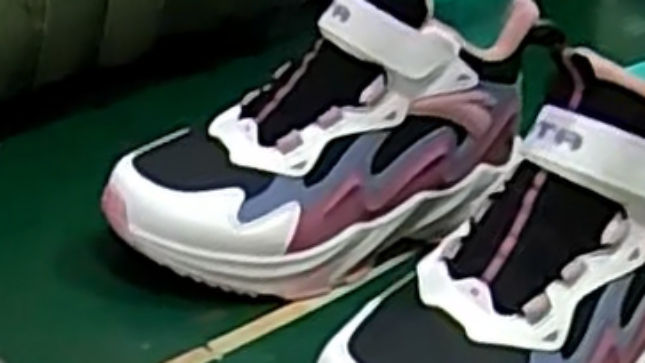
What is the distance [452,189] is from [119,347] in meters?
0.204

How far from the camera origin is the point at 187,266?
0.571 metres

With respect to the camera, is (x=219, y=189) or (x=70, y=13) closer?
(x=219, y=189)

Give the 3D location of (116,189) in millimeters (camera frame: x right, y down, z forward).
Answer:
(-103, 4, 573)

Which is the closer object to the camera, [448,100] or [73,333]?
[73,333]

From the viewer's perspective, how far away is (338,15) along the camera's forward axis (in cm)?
58.5

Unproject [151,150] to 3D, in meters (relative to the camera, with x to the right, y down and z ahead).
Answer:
(-0.089, -0.016, 0.600)

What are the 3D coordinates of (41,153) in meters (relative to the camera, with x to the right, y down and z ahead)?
(-0.169, -0.016, 0.686)

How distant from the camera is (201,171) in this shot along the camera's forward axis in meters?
0.584

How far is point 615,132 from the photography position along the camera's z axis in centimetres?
49.1

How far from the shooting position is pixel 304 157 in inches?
23.17

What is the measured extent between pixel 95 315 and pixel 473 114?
225mm

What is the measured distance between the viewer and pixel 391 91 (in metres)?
0.593

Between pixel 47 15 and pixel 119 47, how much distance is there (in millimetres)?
68

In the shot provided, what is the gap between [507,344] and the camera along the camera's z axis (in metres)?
0.477

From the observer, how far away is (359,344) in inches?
18.67

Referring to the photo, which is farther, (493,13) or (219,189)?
(493,13)

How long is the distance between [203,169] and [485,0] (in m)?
0.176

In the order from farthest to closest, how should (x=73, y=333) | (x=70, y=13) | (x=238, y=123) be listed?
(x=70, y=13), (x=238, y=123), (x=73, y=333)

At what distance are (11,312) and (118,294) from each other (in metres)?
0.053

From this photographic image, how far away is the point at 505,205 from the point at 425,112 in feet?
0.372

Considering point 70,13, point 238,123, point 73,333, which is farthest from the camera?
point 70,13

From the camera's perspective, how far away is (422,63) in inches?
23.38
